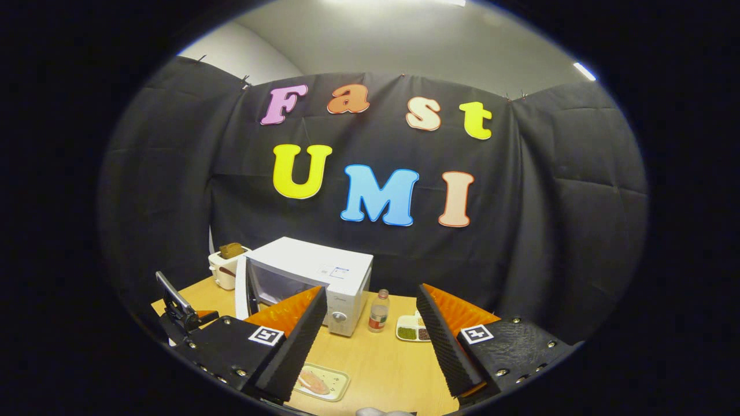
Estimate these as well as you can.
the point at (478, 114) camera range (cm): 78.6
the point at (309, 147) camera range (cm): 88.7
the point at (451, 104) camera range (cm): 80.0
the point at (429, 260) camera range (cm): 89.0
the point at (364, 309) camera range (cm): 68.0
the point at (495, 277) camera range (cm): 82.0
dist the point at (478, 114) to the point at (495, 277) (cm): 105.7
